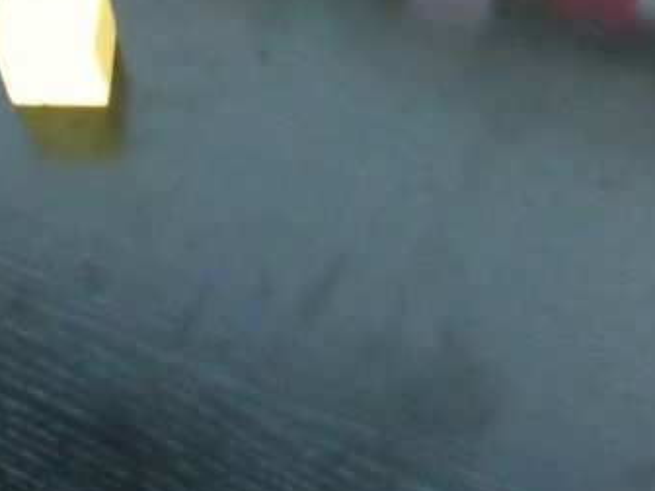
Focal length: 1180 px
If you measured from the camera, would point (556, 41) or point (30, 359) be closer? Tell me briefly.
Point (30, 359), it seems.
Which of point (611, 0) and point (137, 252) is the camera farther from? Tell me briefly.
Point (611, 0) sits farther back.
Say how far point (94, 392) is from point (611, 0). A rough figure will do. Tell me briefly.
My estimate is 252 millimetres.
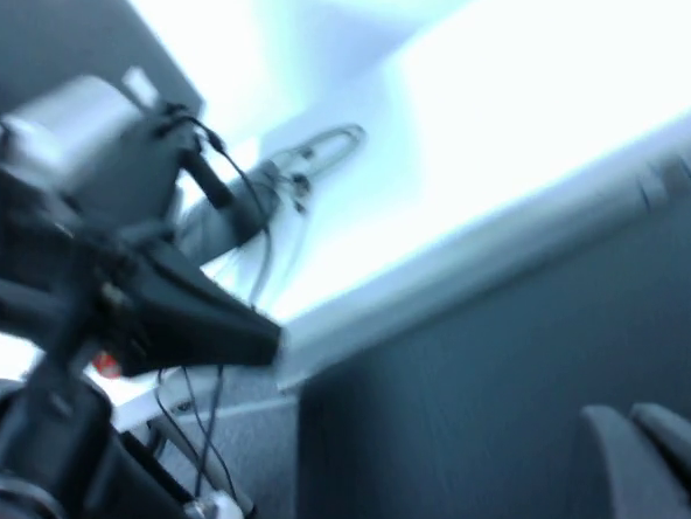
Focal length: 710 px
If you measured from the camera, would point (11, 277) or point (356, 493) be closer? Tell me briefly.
Point (11, 277), it seems.
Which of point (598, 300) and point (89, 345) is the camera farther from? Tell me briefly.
Point (598, 300) sits farther back.
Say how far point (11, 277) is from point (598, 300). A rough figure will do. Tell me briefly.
My estimate is 404 millimetres.
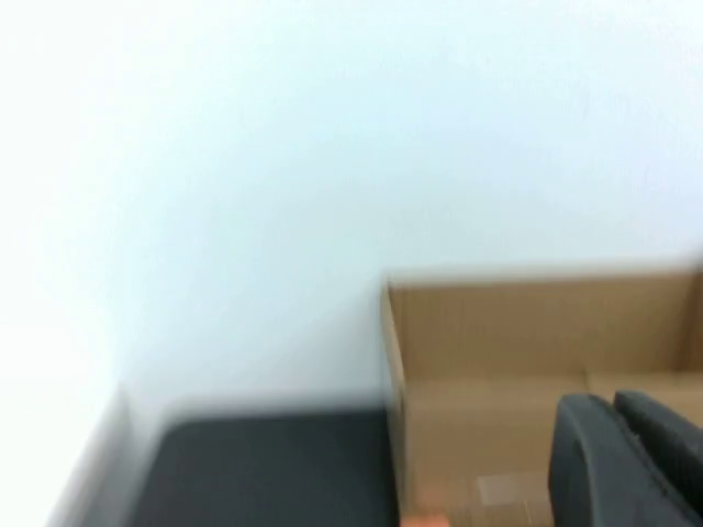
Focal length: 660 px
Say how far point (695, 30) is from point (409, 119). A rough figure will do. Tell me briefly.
My estimate is 237 millimetres.
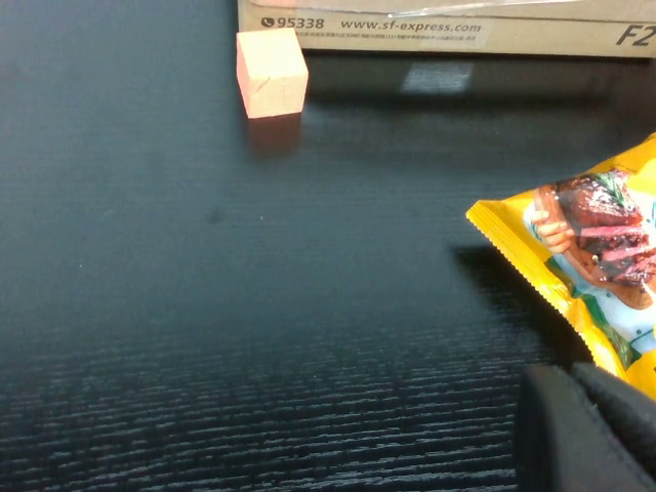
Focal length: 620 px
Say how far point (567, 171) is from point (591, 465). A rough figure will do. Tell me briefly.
My estimate is 352 millimetres.
